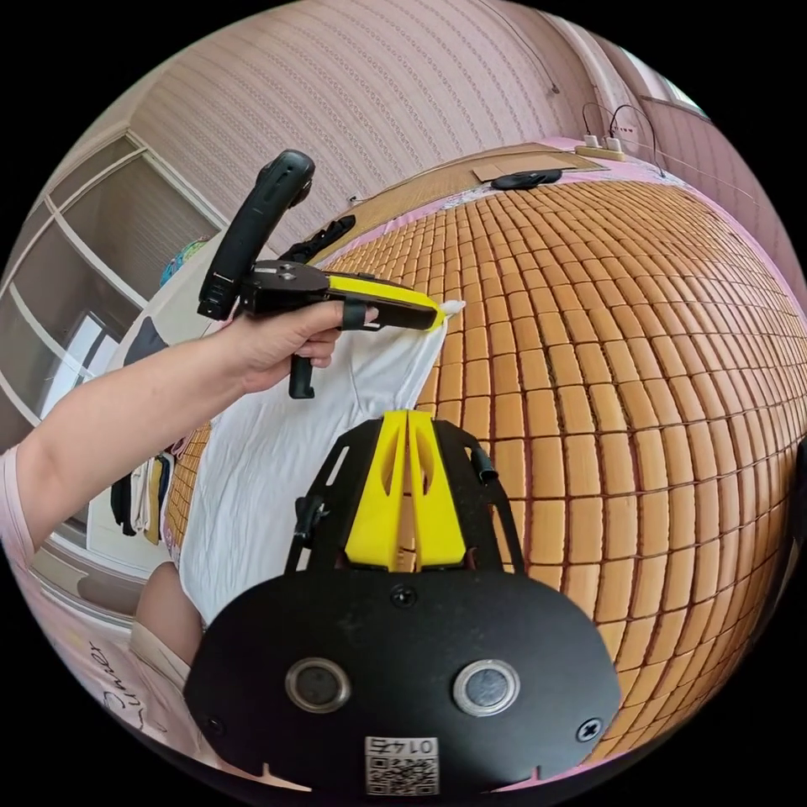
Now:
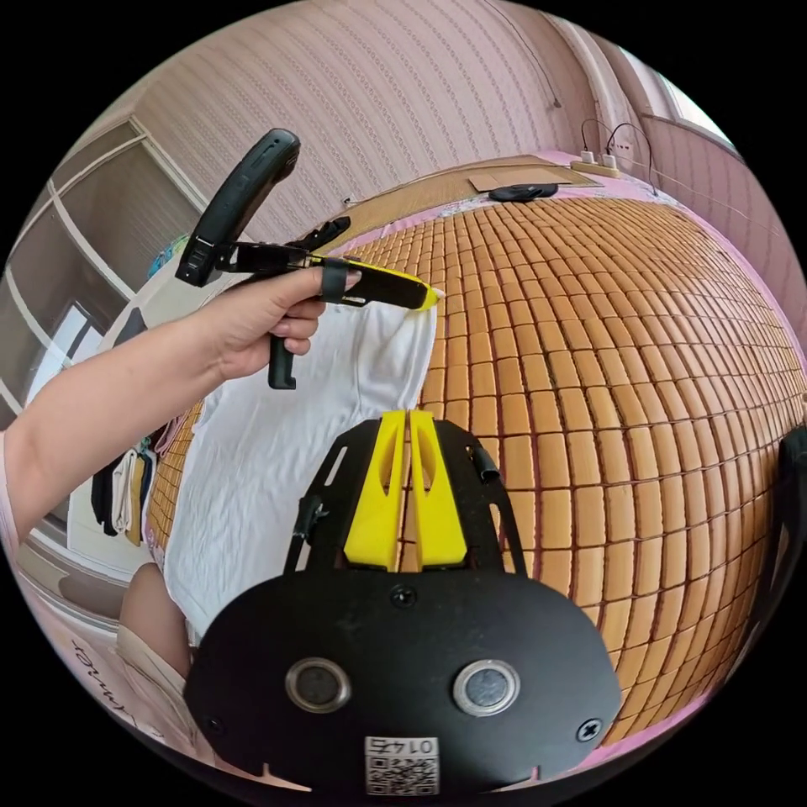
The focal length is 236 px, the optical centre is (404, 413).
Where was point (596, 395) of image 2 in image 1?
[600, 393]
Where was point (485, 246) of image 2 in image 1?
[486, 237]
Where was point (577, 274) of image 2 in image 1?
[581, 260]
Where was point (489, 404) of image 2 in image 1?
[485, 404]
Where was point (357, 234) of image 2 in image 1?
[361, 233]
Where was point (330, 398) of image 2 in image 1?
[331, 397]
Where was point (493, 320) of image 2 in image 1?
[491, 314]
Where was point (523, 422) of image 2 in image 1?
[518, 424]
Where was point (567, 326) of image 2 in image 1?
[570, 317]
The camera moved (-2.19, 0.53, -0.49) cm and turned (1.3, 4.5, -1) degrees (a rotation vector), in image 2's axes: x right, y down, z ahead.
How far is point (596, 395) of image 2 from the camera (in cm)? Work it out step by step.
Same point in image 1: (600, 393)
Lens distortion: too large to triangulate
Depth ≈ 14.4 cm
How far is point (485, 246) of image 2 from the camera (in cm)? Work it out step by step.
Same point in image 1: (486, 237)
Lens distortion: too large to triangulate
Depth ≈ 29.6 cm
